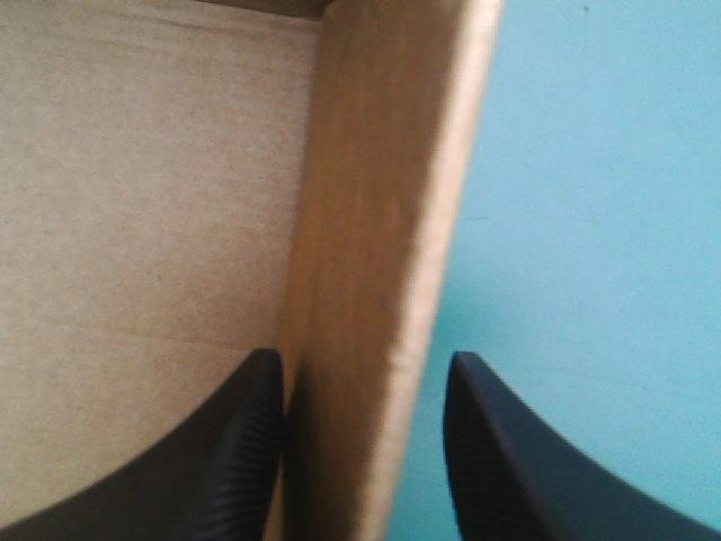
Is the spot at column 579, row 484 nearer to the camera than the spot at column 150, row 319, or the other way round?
spot at column 579, row 484

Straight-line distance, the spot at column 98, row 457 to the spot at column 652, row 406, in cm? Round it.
16

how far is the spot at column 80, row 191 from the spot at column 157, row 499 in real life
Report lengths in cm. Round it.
11

